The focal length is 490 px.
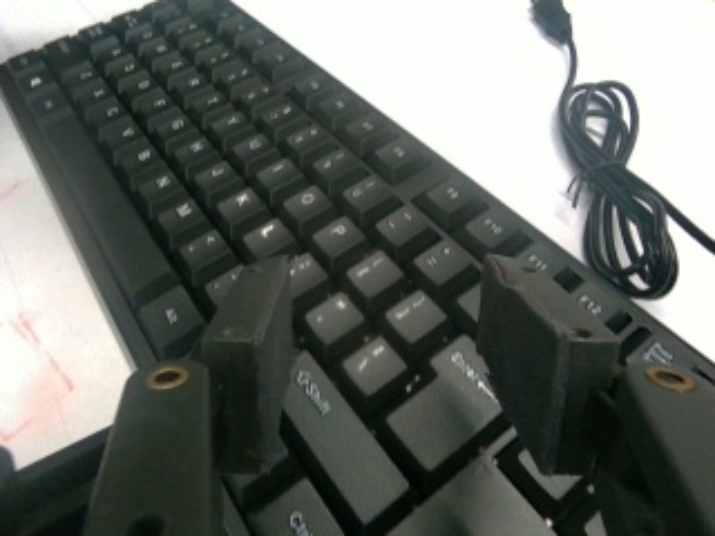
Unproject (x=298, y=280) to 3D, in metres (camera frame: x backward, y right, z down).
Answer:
(-0.150, -0.018, 0.004)

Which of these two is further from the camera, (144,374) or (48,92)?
(48,92)

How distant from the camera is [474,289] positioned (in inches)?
5.72

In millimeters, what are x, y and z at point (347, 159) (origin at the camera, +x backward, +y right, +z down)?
(-180, -4, -40)

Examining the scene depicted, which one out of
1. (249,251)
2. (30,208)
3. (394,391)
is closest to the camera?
(394,391)

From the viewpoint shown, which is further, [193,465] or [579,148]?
[579,148]

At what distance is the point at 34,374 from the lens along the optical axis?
0.506ft

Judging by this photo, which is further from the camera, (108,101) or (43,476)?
(108,101)

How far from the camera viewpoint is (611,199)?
0.601 feet

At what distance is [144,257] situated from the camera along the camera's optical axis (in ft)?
0.523

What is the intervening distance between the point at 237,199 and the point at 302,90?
67 millimetres

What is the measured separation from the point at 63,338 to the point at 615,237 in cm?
20.0

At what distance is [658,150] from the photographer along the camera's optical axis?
21.3cm

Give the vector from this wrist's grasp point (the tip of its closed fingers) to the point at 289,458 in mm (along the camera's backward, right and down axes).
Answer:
(-7, -22, 39)

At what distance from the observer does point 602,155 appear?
199 millimetres

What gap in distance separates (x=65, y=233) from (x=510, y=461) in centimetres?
18.1

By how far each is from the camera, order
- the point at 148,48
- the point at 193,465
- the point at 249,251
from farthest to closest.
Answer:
the point at 148,48, the point at 249,251, the point at 193,465

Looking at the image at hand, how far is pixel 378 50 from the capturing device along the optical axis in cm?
26.4

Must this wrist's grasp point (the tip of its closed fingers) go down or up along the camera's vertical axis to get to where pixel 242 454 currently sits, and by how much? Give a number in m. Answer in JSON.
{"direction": "down", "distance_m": 0.021}

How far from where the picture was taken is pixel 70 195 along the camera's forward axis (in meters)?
0.185

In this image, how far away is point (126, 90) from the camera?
0.215m

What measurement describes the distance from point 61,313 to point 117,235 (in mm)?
35

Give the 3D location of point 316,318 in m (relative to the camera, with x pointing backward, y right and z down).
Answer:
(-0.141, -0.012, 0.015)

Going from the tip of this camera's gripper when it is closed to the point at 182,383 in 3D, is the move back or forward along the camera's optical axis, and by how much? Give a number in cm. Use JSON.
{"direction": "back", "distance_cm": 4.5}

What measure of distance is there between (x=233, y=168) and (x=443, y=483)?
0.136 meters

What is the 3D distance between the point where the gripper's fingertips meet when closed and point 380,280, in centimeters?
3.6

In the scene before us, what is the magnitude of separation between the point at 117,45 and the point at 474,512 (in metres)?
0.258
